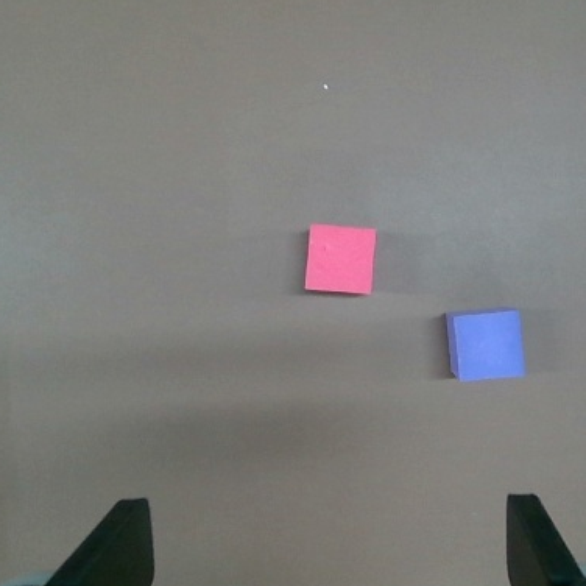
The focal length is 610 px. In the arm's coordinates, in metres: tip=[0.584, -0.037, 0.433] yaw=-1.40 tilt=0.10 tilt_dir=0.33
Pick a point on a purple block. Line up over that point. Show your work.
Purple block: pixel (485, 338)
Going straight down, the gripper lands at: (362, 341)
Error right in the picture ≈ 0.112 m
Error up in the picture ≈ 0.007 m
Picture right, in the arm's axes = (cos(yaw), sin(yaw)) = (cos(-1.40), sin(-1.40)) = (0.170, -0.985)
Picture up, in the arm's axes = (-sin(yaw), cos(yaw)) = (0.985, 0.170)
Move = error right × picture right + error up × picture up = 0.112 × (0.170, -0.985) + 0.007 × (0.985, 0.170) = (0.026, -0.109) m
New position = tip + move = (0.584, -0.037) + (0.026, -0.109) = (0.610, -0.146) m
Length of the move = √(0.026² + (-0.109)²) = 0.112 m
Lined up already (within 0.02 m)? 0.112 ≥ 0.02, so no
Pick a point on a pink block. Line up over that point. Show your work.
Pink block: pixel (340, 253)
Going straight down, the gripper lands at: (362, 341)
Error right in the picture ≈ -0.018 m
Error up in the picture ≈ 0.085 m
Picture right, in the arm's axes = (cos(yaw), sin(yaw)) = (cos(-1.40), sin(-1.40)) = (0.170, -0.985)
Picture up, in the arm's axes = (-sin(yaw), cos(yaw)) = (0.985, 0.170)
Move = error right × picture right + error up × picture up = -0.018 × (0.170, -0.985) + 0.085 × (0.985, 0.170) = (0.081, 0.032) m
New position = tip + move = (0.584, -0.037) + (0.081, 0.032) = (0.665, -0.005) m
Length of the move = √(0.081² + 0.032²) = 0.087 m
Lined up already (within 0.02 m)? 0.087 ≥ 0.02, so no
